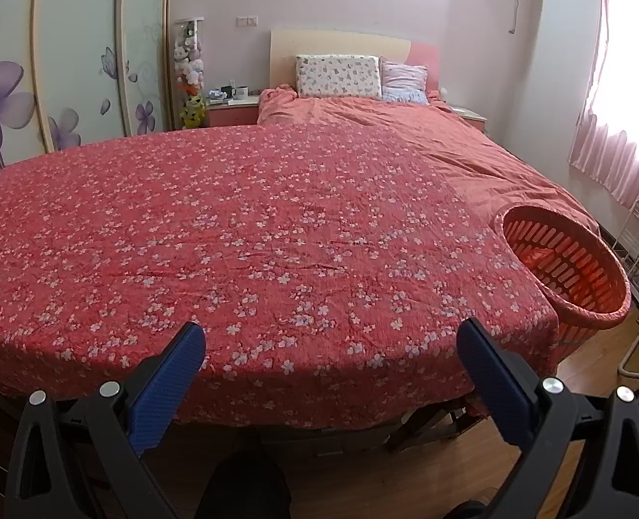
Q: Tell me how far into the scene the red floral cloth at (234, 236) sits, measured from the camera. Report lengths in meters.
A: I'd say 0.307 meters.
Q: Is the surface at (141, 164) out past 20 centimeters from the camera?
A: Yep.
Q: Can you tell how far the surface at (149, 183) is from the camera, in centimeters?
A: It's roughly 39.3 centimeters from the lens.
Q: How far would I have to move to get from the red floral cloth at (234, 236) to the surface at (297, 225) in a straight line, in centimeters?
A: Around 6.9 centimeters.
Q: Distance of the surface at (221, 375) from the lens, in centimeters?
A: The camera is 19.5 centimeters from the surface at (221, 375).
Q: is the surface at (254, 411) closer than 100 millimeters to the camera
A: Nope.
